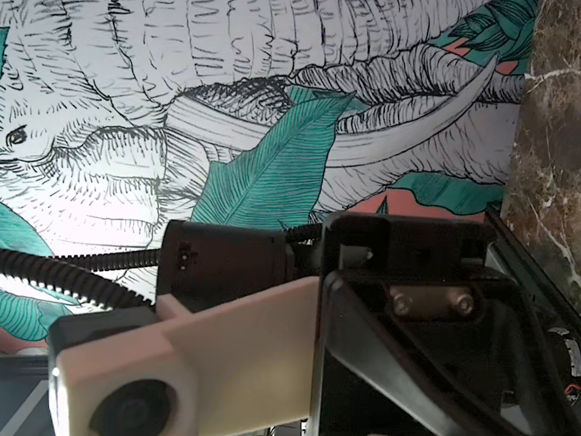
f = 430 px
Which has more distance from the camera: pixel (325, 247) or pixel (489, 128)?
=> pixel (489, 128)
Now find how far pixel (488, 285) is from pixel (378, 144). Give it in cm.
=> 55.1 centimeters
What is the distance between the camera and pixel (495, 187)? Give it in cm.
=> 67.0 centimeters
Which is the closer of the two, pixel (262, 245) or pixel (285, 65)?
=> pixel (262, 245)
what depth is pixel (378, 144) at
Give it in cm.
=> 66.4 centimeters
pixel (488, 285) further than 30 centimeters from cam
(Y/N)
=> N
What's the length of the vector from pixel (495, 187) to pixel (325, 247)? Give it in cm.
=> 61.6 centimeters
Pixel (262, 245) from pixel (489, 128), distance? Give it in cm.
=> 54.4 centimeters
